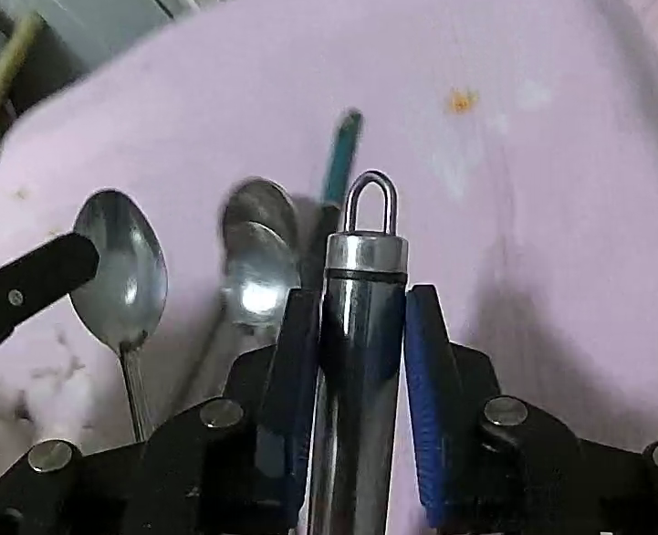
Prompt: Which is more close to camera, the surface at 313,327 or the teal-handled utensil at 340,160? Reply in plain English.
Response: Comparing the surface at 313,327 with the teal-handled utensil at 340,160, the nearer to the camera is the surface at 313,327.

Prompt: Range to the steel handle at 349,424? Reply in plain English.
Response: The camera sees the steel handle at 349,424 at a depth of 11.6 centimeters.

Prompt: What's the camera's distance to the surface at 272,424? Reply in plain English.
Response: From the viewpoint of this photo, the surface at 272,424 is 8.6 centimeters away.

